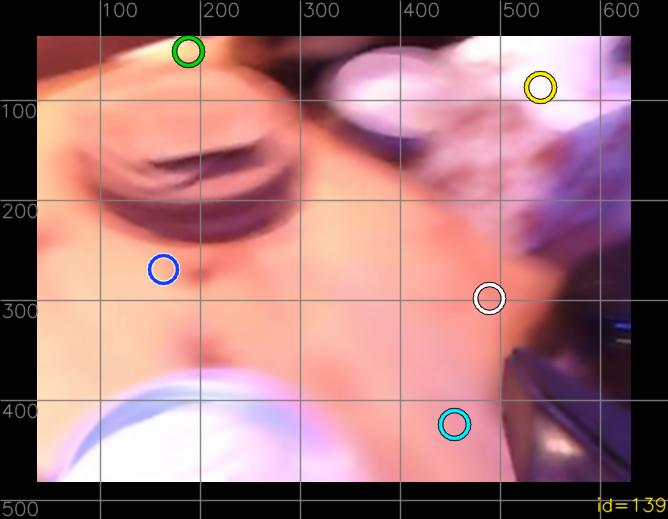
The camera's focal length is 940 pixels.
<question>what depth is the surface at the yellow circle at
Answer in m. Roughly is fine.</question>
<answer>~0.66 metres</answer>
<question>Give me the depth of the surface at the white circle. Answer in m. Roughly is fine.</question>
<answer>~0.69 metres</answer>
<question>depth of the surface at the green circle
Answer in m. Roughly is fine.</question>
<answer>~0.89 metres</answer>
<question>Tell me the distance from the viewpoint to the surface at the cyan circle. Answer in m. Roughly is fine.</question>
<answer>~0.61 metres</answer>
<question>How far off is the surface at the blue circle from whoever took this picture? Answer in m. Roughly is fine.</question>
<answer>~0.66 metres</answer>
